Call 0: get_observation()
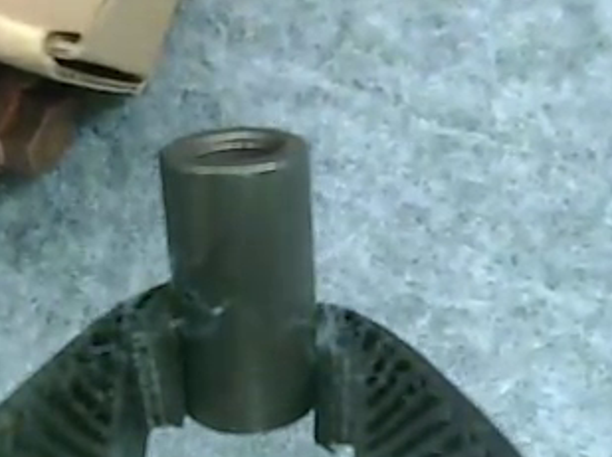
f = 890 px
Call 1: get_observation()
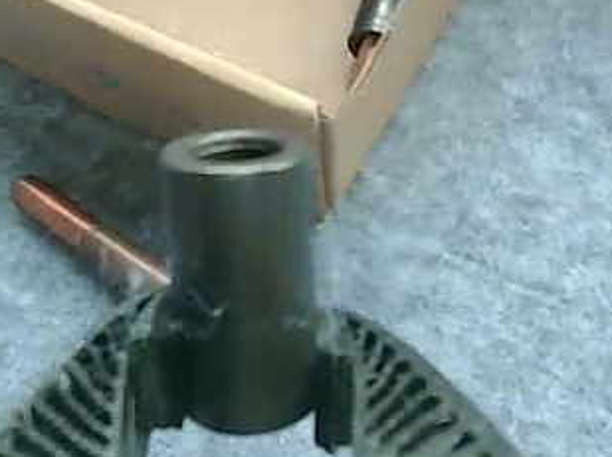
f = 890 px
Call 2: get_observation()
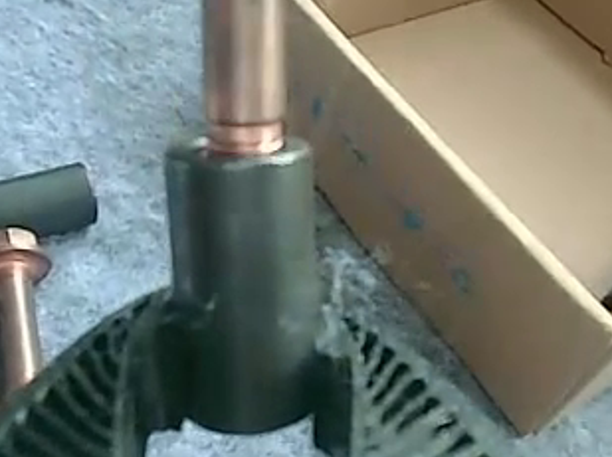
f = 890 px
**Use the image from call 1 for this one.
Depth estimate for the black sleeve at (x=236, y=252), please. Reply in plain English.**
It's about 0.098 m away.

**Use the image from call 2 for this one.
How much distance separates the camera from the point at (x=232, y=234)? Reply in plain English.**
Roughly 0.098 m from the viewpoint.

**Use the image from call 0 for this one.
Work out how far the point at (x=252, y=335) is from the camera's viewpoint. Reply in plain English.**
Looks like 0.102 m.

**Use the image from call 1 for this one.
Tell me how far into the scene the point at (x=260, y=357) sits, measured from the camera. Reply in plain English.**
It's about 0.103 m away.

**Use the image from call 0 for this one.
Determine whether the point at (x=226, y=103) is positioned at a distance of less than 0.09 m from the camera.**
No

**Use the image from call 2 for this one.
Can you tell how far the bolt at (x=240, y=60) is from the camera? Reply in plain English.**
That's 0.097 m.

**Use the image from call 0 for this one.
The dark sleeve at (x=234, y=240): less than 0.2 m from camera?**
Yes

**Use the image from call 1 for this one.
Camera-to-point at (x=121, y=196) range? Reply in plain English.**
It's about 0.238 m away.

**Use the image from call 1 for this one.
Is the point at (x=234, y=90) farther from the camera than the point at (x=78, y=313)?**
No

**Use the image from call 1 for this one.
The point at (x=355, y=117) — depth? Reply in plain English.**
It's 0.201 m away.

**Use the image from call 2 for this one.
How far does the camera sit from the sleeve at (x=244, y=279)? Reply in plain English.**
About 0.100 m from the camera.

